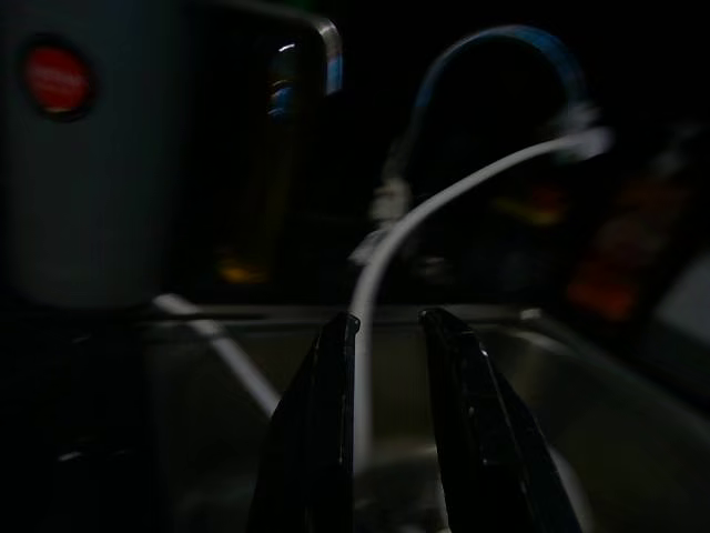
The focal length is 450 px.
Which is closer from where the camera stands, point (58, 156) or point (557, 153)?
point (58, 156)

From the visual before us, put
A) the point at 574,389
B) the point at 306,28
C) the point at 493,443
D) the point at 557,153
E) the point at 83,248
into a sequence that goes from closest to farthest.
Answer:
the point at 493,443 < the point at 306,28 < the point at 83,248 < the point at 557,153 < the point at 574,389

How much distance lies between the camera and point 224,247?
0.445m

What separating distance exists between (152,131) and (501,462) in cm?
30.0

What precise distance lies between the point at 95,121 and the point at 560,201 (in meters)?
0.546

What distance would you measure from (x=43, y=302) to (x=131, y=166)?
4.72 inches

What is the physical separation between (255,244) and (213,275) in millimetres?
51

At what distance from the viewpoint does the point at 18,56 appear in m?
0.254

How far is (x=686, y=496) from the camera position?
0.457 m

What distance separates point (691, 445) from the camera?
0.466 meters

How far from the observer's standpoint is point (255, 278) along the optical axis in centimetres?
45.4

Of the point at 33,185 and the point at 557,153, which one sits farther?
the point at 557,153

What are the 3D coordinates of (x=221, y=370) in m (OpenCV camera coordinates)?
(-0.122, 0.093, 0.394)

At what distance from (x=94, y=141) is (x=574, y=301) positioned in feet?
2.046

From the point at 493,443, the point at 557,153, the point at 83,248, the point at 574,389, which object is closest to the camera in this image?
the point at 493,443

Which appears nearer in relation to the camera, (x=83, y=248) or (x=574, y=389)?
(x=83, y=248)

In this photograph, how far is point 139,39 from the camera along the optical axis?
26.3 cm

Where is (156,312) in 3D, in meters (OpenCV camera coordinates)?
(-0.165, 0.039, 0.364)

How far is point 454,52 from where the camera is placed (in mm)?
448

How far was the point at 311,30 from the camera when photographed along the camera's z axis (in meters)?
0.260

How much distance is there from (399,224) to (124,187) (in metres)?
0.207

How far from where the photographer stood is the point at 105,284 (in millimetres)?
325

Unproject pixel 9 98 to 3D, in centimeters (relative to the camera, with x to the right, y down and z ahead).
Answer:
(-20.9, -9.8, 26.6)
